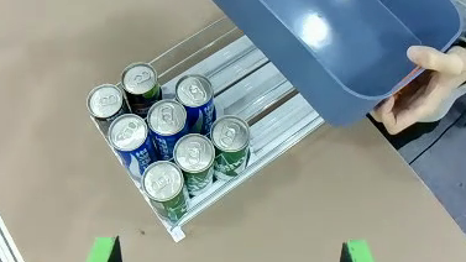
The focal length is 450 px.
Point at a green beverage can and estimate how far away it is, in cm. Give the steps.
Location: (230, 134)
Edges: (215, 148), (249, 148)
Apparent size = 249 - 215 = 34 px
True size: about 4.2 cm
Depth = focal length * true size / apparent size = 450 * 4.2 / 34 = 55.6 cm
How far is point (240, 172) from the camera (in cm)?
65.0
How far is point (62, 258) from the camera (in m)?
0.637
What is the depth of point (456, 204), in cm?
158.6
